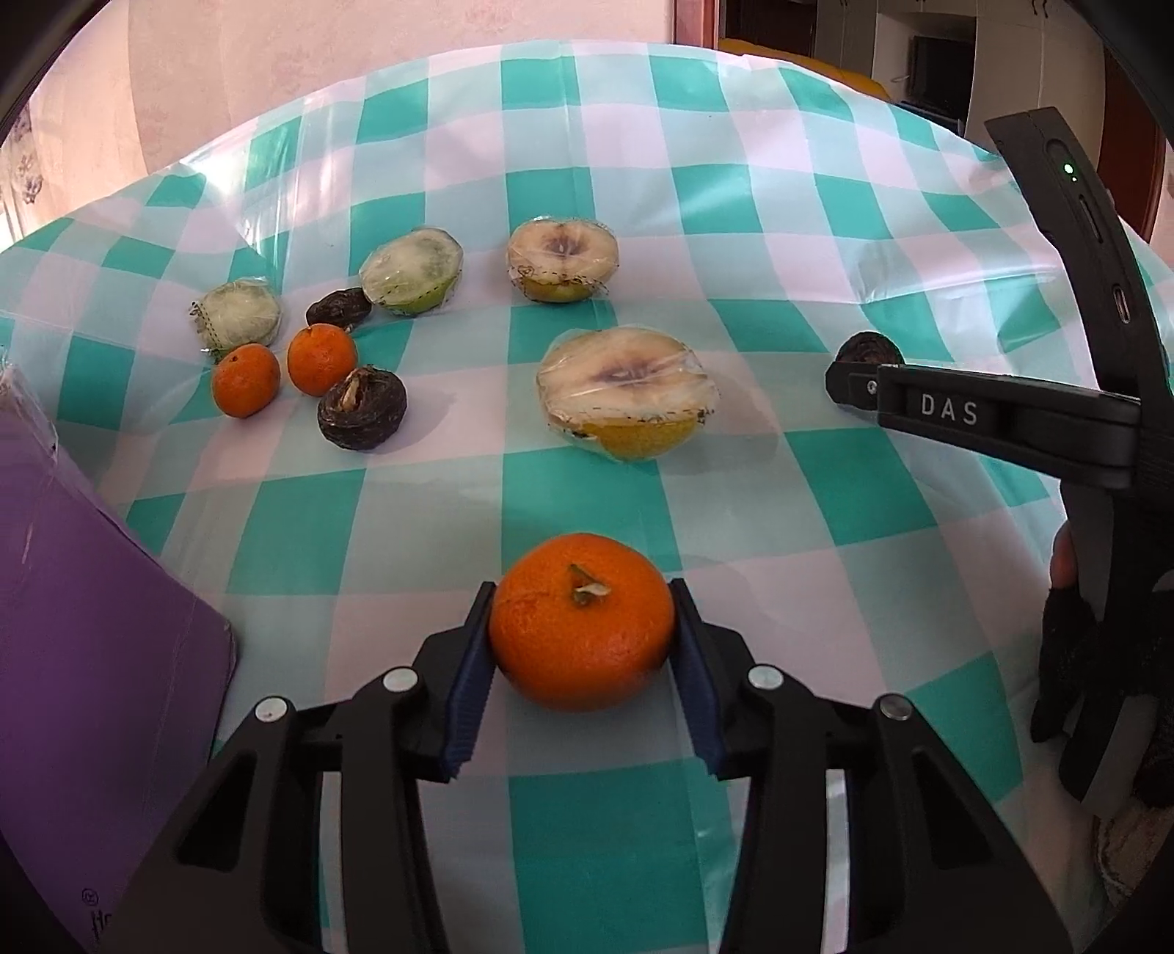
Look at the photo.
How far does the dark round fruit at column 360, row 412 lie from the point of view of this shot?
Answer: I'd say 161 mm.
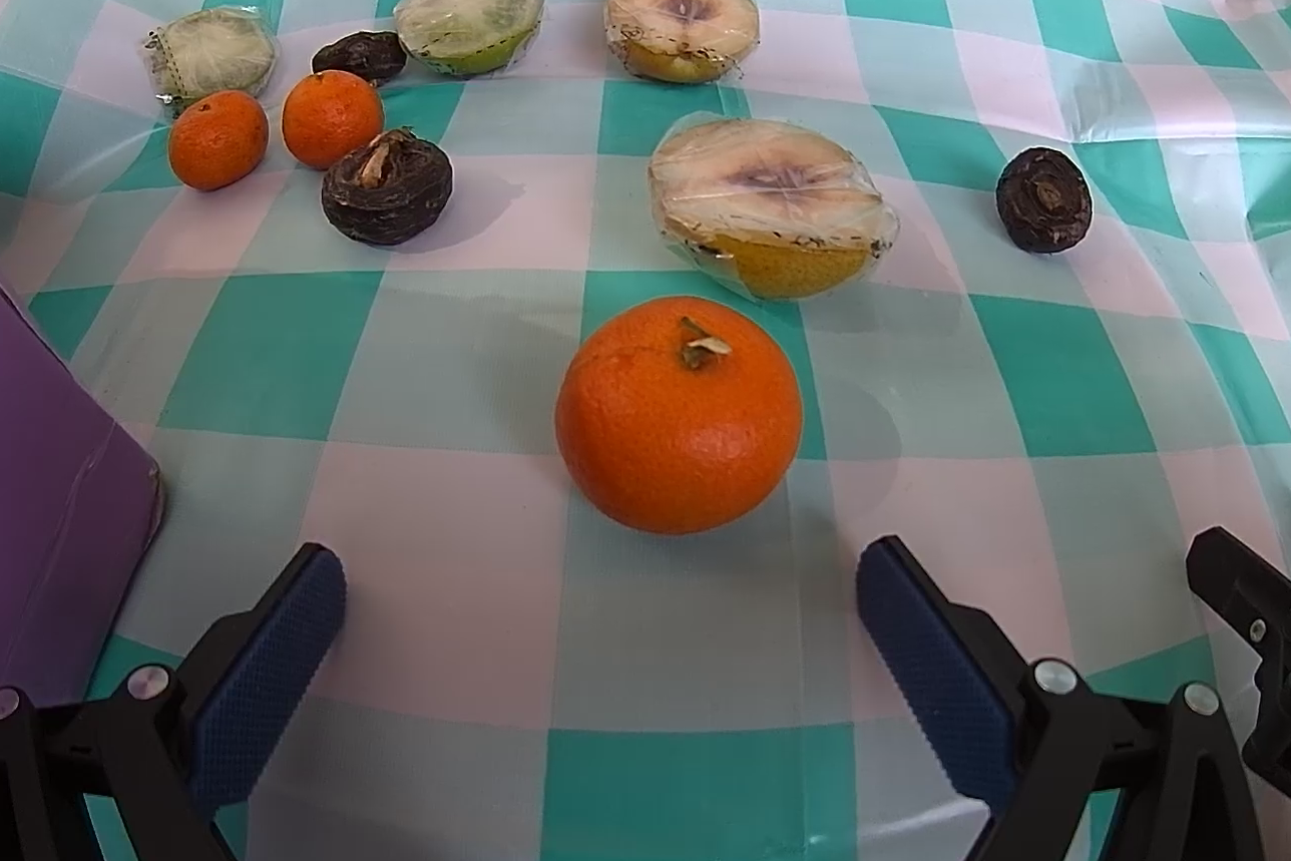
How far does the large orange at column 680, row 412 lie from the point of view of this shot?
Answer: I'd say 96 mm.
